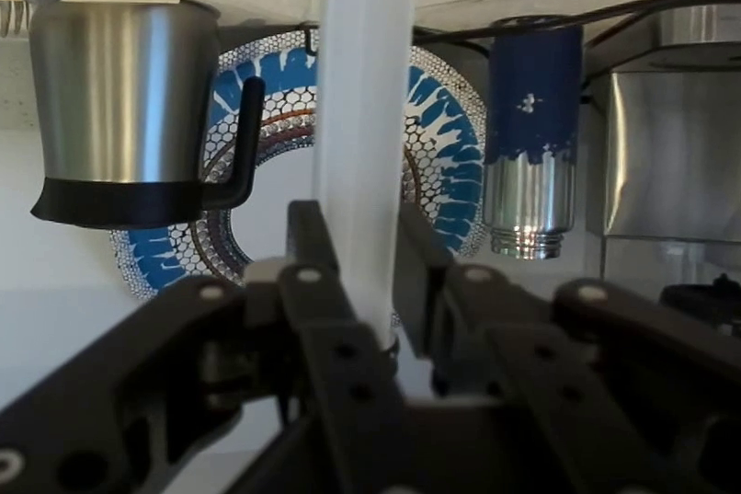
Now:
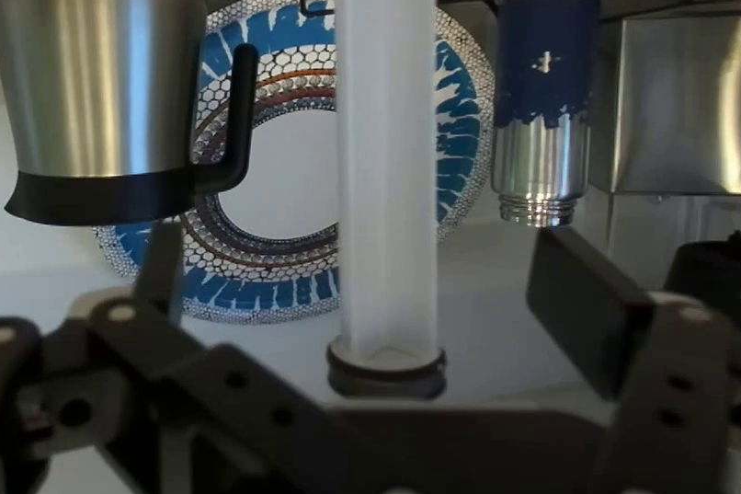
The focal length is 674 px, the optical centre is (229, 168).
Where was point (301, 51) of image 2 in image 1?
[309, 90]
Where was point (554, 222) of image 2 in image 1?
[542, 254]
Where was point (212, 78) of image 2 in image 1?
[227, 112]
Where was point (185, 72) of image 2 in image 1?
[196, 93]
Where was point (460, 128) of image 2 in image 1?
[462, 173]
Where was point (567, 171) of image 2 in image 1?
[552, 206]
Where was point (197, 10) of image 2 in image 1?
[210, 43]
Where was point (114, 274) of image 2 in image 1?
[130, 296]
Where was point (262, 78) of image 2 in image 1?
[273, 113]
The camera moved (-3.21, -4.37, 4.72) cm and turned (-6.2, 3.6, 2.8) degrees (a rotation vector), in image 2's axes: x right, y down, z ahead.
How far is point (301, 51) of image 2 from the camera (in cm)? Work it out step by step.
In image 1: (309, 90)
Lens distortion: small
With the camera's turn undone = (309, 90) rotated by (6.2, -3.6, -2.8) degrees = (262, 13)
Shift in x = 262 - 301 = -39 px
Pixels from centre = 262 - 229 = 33 px
Depth = (focal length * move right - pixels from centre * move ahead) / shift = (674 * (-3.21) - 33 * 4.72) / (-39) = (-2163.54 - 155.76) / (-39) = -2319.3 / (-39) = 59.5 cm
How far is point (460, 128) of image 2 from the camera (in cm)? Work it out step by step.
In image 1: (462, 173)
Lens distortion: small
With the camera's turn undone = (462, 173) rotated by (6.2, -3.6, -2.8) degrees = (415, 90)
Shift in x = 415 - 460 = -45 px
Pixels from centre = 415 - 229 = 186 px
Depth = (focal length * move right - pixels from centre * move ahead) / shift = (674 * (-3.21) - 186 * 4.72) / (-45) = (-2163.54 - 877.92) / (-45) = -3041.46 / (-45) = 67.6 cm
